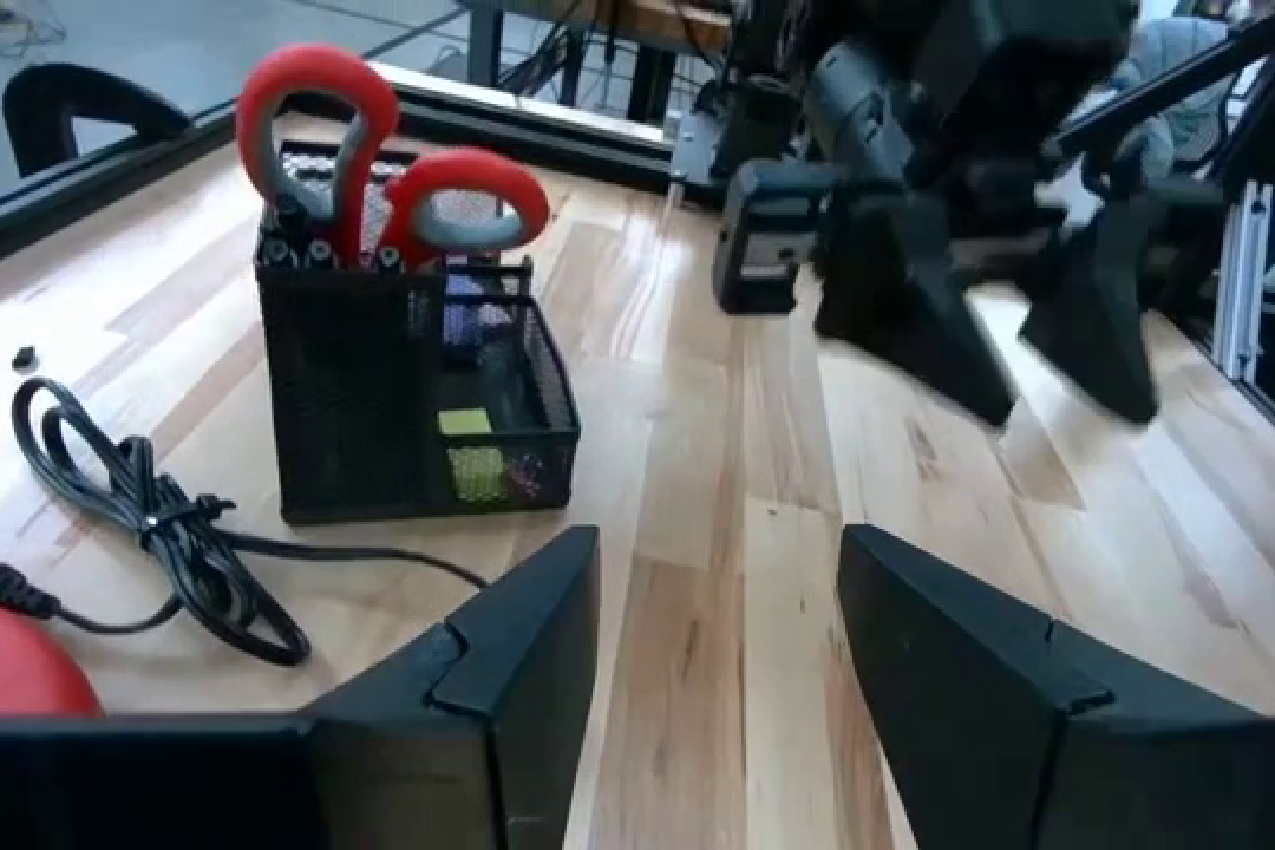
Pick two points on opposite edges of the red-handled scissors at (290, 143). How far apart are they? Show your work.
Actual size ≈ 3.3 cm
Edge pixels: (238, 129), (372, 165)
Apparent size = √((372 − 238)² + (165 − 129)²) = 139 px
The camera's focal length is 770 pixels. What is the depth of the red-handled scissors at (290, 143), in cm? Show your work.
Depth = focal length × actual size ÷ apparent size = 770 × 3.3 ÷ 139 = 18.3 cm
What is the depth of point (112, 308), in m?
0.348
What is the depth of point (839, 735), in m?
0.245
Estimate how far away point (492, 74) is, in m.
1.531
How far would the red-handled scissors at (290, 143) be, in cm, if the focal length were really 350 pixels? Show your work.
Depth = focal length × actual size ÷ apparent size = 350 × 3.3 ÷ 139 = 8.3 cm
